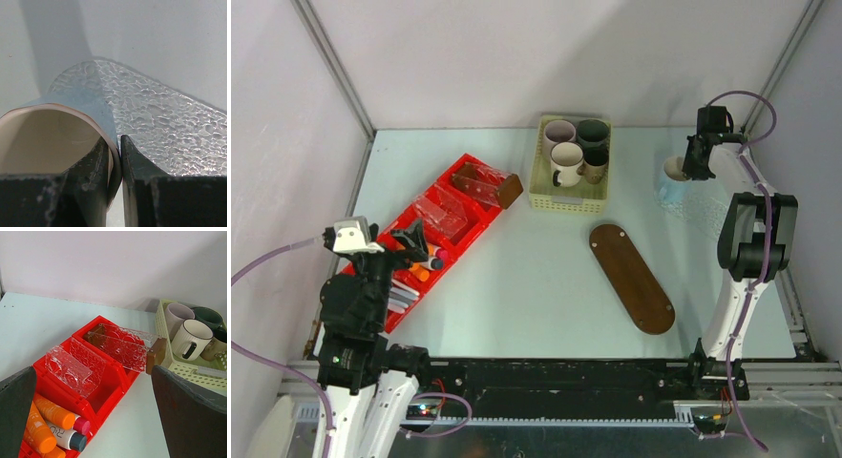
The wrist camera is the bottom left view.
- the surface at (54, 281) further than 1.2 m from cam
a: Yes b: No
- b
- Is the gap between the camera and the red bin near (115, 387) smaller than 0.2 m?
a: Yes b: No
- b
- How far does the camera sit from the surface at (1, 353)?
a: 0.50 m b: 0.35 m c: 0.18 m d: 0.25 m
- a
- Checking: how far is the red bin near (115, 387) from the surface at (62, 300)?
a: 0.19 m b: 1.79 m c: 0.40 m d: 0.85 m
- c
